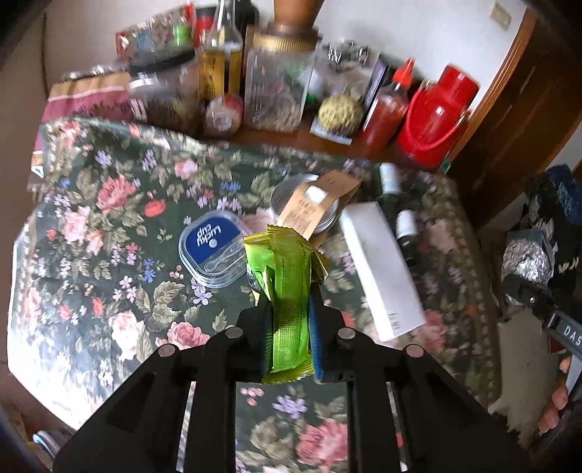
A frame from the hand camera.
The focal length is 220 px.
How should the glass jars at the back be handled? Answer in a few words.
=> Gently, with a firm, steady grip.
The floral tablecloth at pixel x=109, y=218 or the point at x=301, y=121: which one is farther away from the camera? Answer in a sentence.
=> Of the floral tablecloth at pixel x=109, y=218 and the point at x=301, y=121, the one farther from the camera is the point at x=301, y=121.
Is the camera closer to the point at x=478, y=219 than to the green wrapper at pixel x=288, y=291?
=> No
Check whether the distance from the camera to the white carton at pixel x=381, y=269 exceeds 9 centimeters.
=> Yes
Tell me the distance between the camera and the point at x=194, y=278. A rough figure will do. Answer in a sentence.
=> The z-distance from the camera to the point at x=194, y=278 is 20 centimeters.
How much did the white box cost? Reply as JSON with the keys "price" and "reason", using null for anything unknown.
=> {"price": null, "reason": "I can't tell the price of the white box from the photo."}
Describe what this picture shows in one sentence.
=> A black gripper is over a table with a floral cloth, where a green wrapper, a white box and other small items lie in front of a row of jars and bottles.
